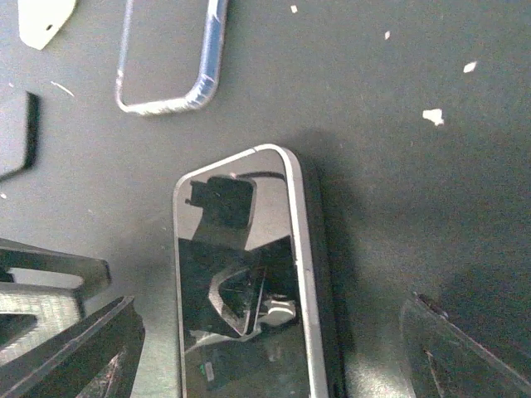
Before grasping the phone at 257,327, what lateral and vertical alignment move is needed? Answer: Left: 0.5 centimetres / down: 2.4 centimetres
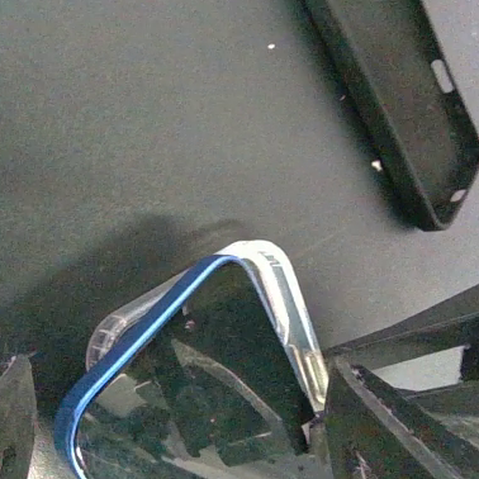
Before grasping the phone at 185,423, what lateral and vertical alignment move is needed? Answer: Right: 0.1 centimetres / down: 3.2 centimetres
